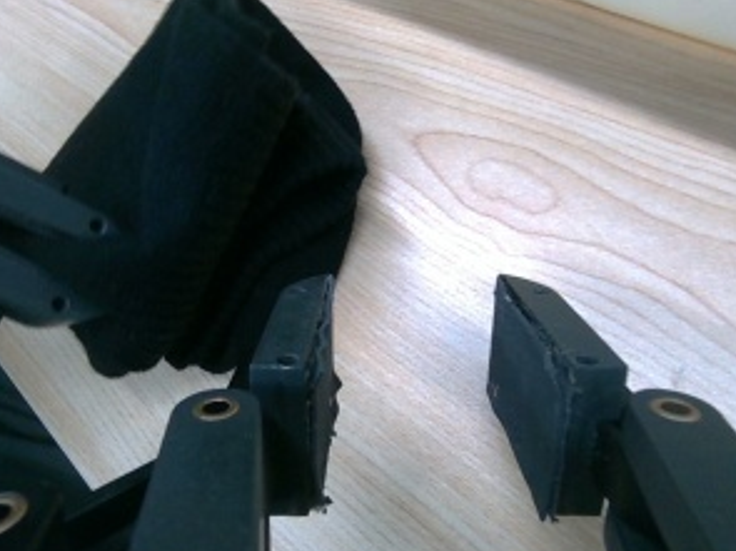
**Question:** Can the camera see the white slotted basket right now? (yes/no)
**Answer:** No.

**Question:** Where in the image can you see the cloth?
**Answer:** (215, 198)

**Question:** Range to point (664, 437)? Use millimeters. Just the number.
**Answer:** 61

